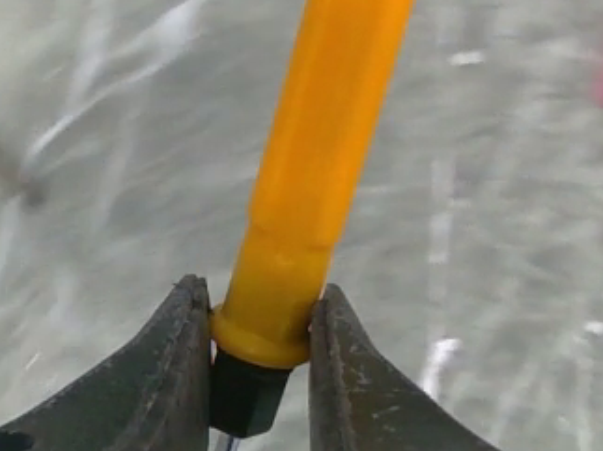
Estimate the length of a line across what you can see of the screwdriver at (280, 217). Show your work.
Physical size ≈ 1.5 cm
Edge pixels: (248, 208), (338, 234)
Apparent size = √((338 - 248)² + (234 - 208)²) = 94 px
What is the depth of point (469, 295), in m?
0.351
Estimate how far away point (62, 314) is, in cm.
29.6
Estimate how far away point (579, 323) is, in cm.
37.3
